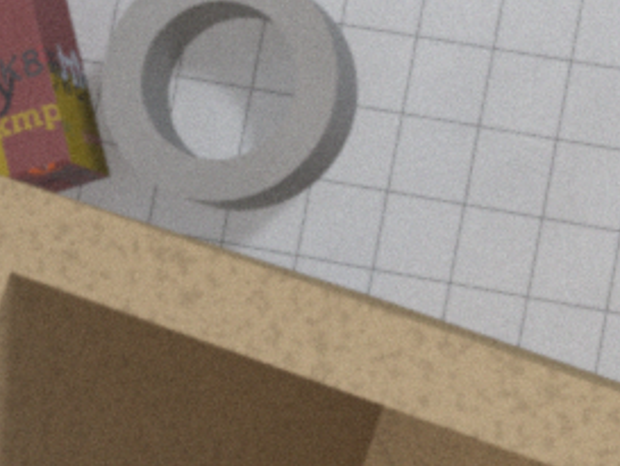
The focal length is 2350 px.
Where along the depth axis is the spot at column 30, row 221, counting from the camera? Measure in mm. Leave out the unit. 260
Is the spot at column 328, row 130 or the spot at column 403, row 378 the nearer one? spot at column 403, row 378
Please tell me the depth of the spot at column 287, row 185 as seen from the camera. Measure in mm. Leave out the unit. 469
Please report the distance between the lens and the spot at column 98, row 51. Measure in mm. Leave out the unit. 495
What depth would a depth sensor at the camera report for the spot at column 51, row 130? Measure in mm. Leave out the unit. 468
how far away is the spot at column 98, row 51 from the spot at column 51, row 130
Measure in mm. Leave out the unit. 33
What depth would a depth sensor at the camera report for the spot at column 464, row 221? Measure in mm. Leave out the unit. 473
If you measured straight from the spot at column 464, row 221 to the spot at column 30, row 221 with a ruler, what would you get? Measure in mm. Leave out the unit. 221
